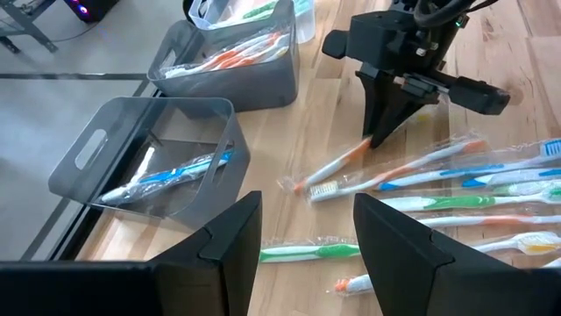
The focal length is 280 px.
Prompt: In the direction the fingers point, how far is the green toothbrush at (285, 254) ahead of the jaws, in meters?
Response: 0.13 m

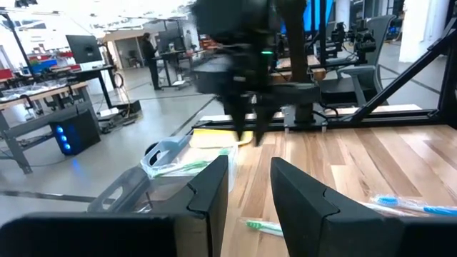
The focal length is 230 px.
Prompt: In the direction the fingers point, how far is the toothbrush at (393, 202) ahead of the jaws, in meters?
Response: 0.23 m

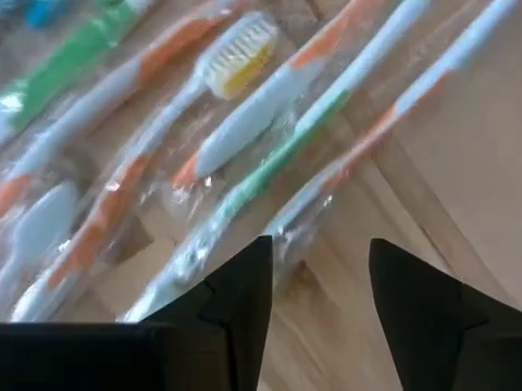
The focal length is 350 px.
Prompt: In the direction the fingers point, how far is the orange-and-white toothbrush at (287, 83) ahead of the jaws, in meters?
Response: 0.04 m

